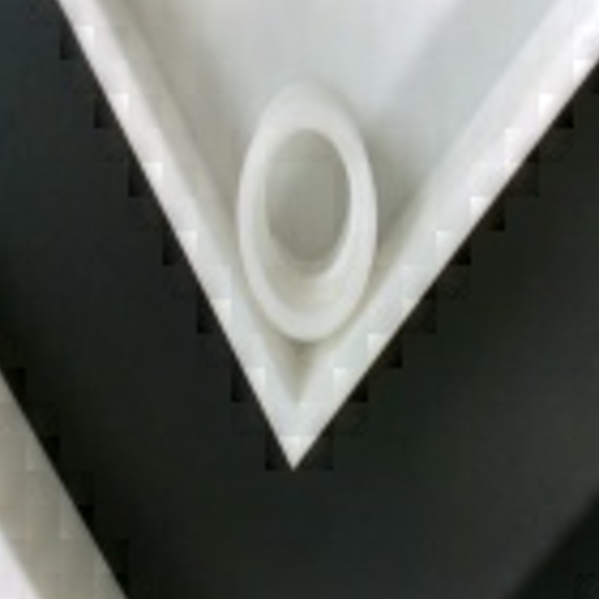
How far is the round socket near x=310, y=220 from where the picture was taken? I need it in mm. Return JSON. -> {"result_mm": 186}
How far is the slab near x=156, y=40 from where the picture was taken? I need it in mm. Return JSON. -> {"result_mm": 180}
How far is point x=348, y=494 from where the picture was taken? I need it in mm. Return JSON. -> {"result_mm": 197}
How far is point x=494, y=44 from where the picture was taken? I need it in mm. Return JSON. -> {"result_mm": 177}
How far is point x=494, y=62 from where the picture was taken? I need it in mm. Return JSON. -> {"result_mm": 178}
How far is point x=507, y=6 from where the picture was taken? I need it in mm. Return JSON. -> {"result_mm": 176}
